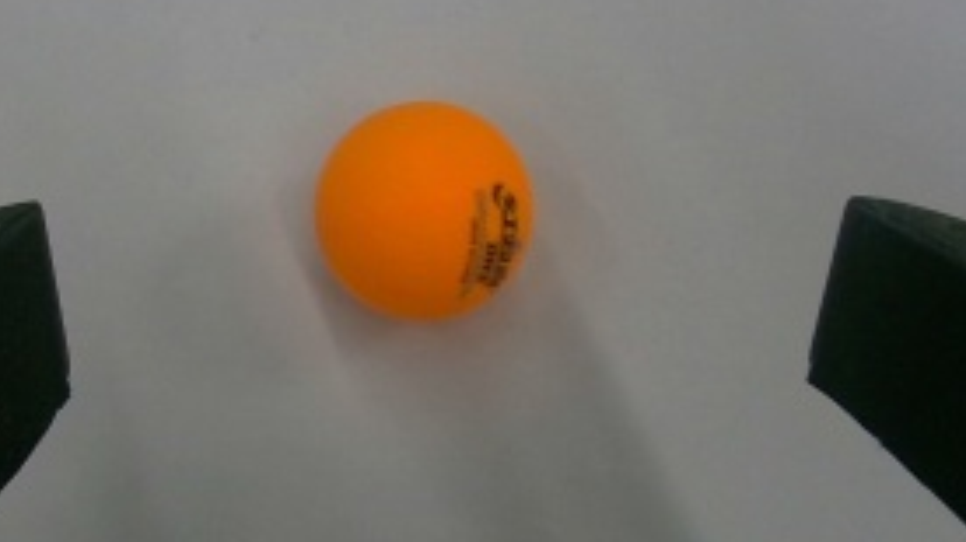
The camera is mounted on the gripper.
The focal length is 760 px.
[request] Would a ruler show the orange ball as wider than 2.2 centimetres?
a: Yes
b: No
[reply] a
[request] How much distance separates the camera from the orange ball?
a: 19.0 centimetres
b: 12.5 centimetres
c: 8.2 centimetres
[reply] b
